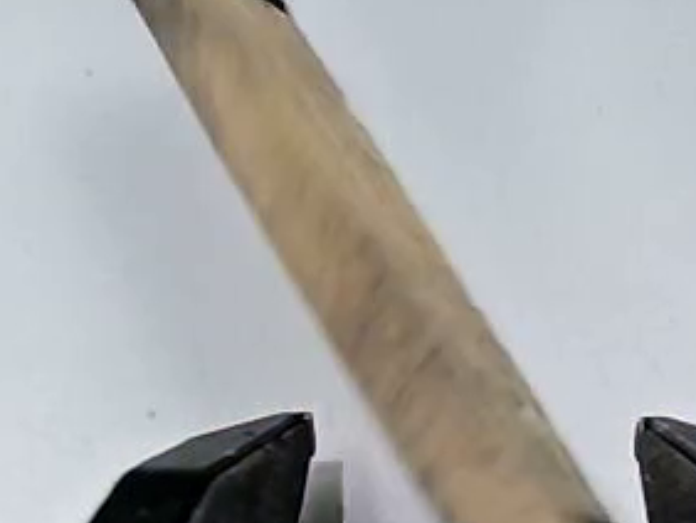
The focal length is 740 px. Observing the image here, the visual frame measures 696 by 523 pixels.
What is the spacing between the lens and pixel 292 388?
0.396ft

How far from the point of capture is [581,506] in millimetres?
83

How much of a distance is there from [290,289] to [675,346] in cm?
6.7

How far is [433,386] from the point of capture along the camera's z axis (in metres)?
0.096

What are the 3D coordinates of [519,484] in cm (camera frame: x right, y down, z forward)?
(2.0, 2.7, 8.5)

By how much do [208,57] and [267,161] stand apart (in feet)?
0.067

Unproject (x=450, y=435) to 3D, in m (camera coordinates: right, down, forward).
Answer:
(0.013, 0.022, 0.092)

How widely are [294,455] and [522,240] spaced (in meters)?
0.066

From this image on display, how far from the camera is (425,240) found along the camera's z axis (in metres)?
0.112

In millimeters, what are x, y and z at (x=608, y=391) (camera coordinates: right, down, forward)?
(41, 20, 112)

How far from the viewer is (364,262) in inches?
4.27

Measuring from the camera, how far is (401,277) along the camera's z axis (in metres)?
0.105

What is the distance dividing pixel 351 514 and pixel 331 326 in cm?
2.7

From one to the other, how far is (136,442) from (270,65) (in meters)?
0.061

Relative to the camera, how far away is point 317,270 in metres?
0.112

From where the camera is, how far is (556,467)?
87mm

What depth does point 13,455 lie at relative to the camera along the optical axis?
0.116 m

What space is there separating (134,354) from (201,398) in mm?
15
